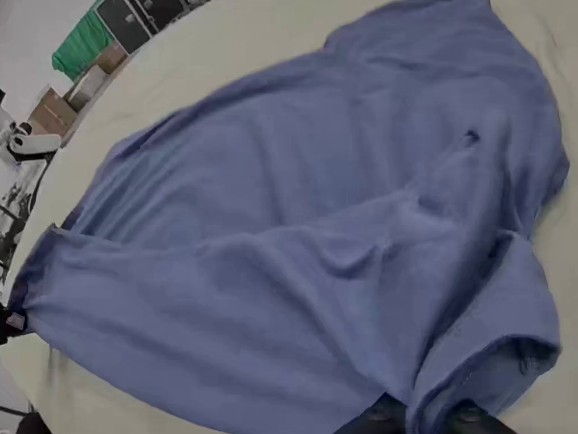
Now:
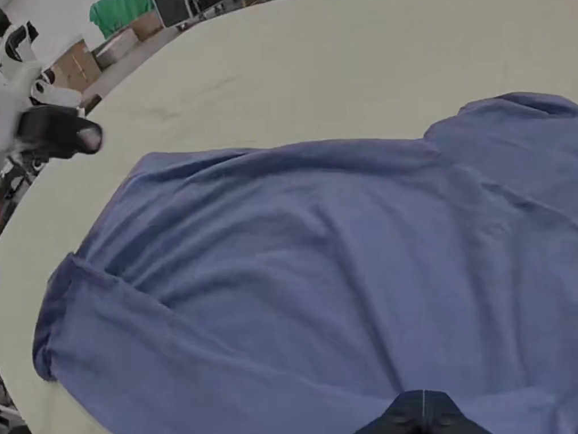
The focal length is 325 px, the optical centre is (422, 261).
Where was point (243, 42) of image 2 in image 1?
[192, 34]
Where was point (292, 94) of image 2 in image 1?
[228, 57]
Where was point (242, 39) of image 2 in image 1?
[192, 32]
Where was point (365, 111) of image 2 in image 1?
[285, 48]
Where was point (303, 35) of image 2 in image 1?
[242, 11]
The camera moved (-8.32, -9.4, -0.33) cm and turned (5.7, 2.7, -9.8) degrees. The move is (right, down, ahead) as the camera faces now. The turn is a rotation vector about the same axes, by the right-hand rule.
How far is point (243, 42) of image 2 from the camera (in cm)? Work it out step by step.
Same point in image 1: (192, 34)
Lens distortion: too large to triangulate
Depth ~ 64.1 cm
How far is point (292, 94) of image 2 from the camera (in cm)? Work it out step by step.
Same point in image 1: (228, 57)
Lens distortion: too large to triangulate
Depth ~ 43.0 cm
